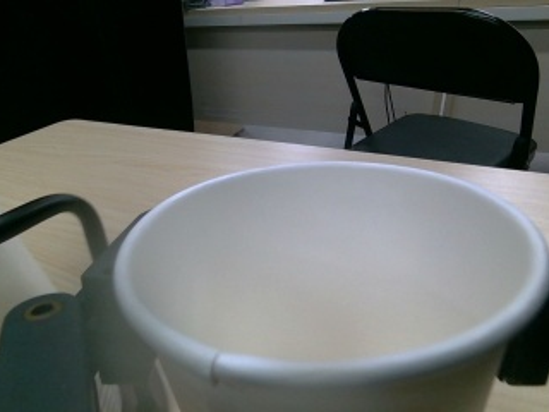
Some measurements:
Q: Tell me if the spot at pixel x=186, y=110 is nearer to the camera than 300 centimeters.
A: yes
Q: How far is the spot at pixel x=155, y=131 from where the picture was taken?
A: about 53.6 centimeters
Q: Let me know the depth of the spot at pixel x=542, y=131.
A: about 122.8 centimeters
Q: closer to camera: the spot at pixel x=40, y=263 or the spot at pixel x=24, y=179?
A: the spot at pixel x=40, y=263
Q: The spot at pixel x=90, y=191 and the spot at pixel x=428, y=133: which is further from the camera?
A: the spot at pixel x=428, y=133
Q: Estimate the real-world distance between the spot at pixel x=428, y=133 and the spot at pixel x=40, y=263.
A: about 99.1 centimeters
